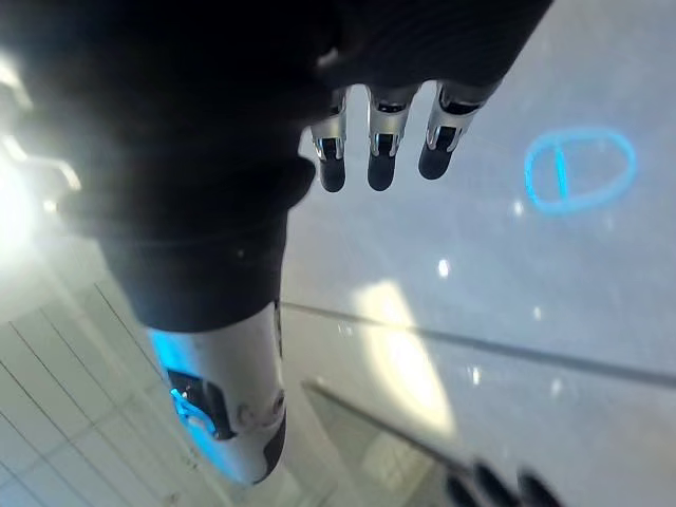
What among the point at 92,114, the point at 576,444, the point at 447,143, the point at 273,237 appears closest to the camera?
the point at 92,114

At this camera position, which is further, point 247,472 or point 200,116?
point 247,472

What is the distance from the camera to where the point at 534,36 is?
0.509 feet

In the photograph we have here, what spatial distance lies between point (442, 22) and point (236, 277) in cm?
5.5

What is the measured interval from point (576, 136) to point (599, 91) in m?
0.021

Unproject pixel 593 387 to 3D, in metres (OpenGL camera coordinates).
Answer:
(0.166, -0.077, -0.199)

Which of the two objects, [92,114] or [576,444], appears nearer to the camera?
[92,114]

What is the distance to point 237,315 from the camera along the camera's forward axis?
62 mm

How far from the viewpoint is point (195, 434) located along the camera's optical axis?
0.272 ft

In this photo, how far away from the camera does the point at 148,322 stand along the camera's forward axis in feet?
0.204

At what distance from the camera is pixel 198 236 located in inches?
2.04

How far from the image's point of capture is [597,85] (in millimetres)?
141

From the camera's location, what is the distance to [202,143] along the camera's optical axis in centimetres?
4.6

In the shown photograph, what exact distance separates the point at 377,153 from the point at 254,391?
0.394ft

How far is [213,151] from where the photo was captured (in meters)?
0.048

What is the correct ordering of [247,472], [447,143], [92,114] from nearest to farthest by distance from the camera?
[92,114], [247,472], [447,143]

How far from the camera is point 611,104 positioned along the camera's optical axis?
0.140 m

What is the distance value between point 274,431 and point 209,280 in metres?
0.056

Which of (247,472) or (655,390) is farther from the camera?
(655,390)

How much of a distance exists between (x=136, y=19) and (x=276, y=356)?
6.9 centimetres

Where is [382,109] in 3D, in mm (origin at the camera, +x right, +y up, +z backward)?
(21, 60, -123)

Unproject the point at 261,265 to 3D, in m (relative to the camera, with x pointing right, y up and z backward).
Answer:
(-0.014, 0.000, -0.064)

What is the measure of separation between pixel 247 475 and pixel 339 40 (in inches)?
4.34
